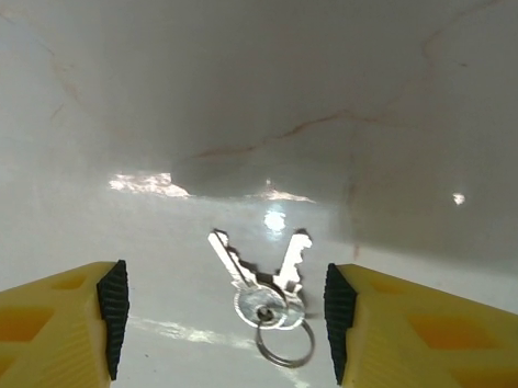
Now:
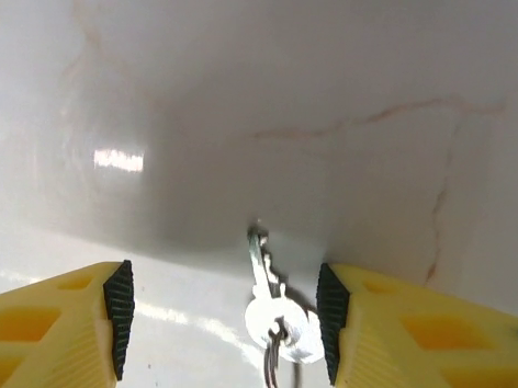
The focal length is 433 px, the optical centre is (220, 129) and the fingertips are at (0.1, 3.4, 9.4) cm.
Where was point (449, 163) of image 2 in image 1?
[352, 163]
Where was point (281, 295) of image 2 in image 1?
[254, 283]
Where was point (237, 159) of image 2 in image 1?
[192, 175]
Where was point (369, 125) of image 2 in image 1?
[287, 138]
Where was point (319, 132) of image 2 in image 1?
[250, 147]
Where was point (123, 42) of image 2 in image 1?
[93, 90]
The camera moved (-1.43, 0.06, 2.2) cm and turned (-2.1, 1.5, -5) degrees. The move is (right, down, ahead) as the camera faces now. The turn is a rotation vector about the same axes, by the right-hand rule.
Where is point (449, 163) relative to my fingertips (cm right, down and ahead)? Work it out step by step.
Same point in image 1: (352, 163)
Lens distortion: small
Without the rotation = (352, 163) rotated by (2.1, -1.5, 5) degrees = (337, 158)
Parallax in x = 337 − 449 = -112 px
Pixels from centre = 337 − 220 = 117 px
Depth = (focal length × move right − pixels from centre × move ahead) / parallax = (433 × (-1.43) − 117 × 2.2) / (-112) = (-619.19 − 257.4) / (-112) = -876.59 / (-112) = 7.8 cm
Right of the camera = (x − centre x) × depth / focal length = (449 − 220) × 7.8 / 433 = 4.1 cm
Down from the camera = (y − centre y) × depth / focal length = (163 − 129) × 7.8 / 433 = 0.6 cm
From the fingertips = (right, down, depth) − fingertips = (4.1, 0.6, 7.8) − (0.1, 3.4, 9.4) = (4.0, -2.8, -1.6) cm
Is that point where the fingertips would close? no
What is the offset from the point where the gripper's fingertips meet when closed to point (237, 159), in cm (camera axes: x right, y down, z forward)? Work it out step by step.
Same point in image 1: (192, 175)
Lens distortion: small
Without the rotation = (192, 175) rotated by (2.1, -1.5, 5) degrees = (178, 156)
Parallax in x = 178 − 237 = -59 px
Pixels from centre = 178 − 220 = -42 px
Depth = (focal length × move right − pixels from centre × move ahead) / parallax = (433 × (-1.43) − (-42) × 2.2) / (-59) = (-619.19 − (-92.4)) / (-59) = -526.79 / (-59) = 8.9 cm
Right of the camera = (x − centre x) × depth / focal length = (237 − 220) × 8.9 / 433 = 0.3 cm
Down from the camera = (y − centre y) × depth / focal length = (159 − 129) × 8.9 / 433 = 0.6 cm
From the fingertips = (right, down, depth) − fingertips = (0.3, 0.6, 8.9) − (0.1, 3.4, 9.4) = (0.2, -2.8, -0.5) cm
Is that point where the fingertips would close? no
